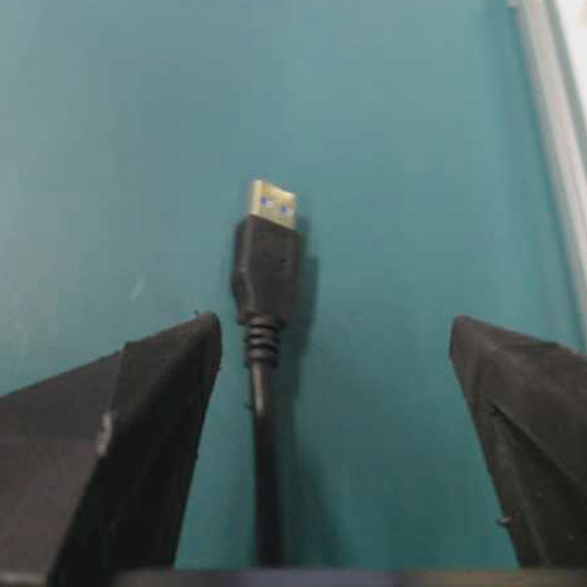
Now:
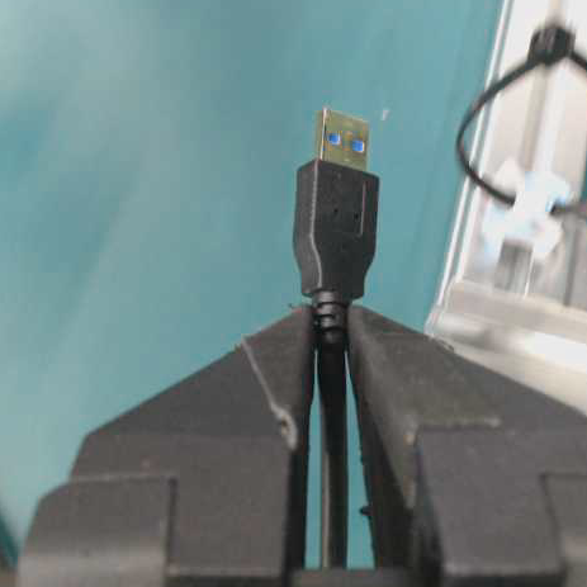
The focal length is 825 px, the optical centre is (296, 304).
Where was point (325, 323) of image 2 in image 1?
moved
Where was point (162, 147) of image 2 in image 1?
out of view
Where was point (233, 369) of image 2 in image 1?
on the gripper
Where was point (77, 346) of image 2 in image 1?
out of view
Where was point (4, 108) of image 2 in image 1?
out of view
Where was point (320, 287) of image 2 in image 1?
moved
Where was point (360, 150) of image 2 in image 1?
moved
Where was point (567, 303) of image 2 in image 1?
out of view
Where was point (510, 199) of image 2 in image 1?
out of view
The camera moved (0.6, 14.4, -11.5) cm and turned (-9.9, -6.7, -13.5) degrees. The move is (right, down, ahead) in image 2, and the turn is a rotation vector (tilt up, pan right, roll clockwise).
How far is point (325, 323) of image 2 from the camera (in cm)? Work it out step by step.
Match in image 1: it moved, so can't triangulate
Estimated depth ≈ 15.6 cm
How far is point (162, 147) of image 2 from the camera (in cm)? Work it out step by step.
Match in image 1: out of view, so can't triangulate
Estimated depth ≈ 25.9 cm
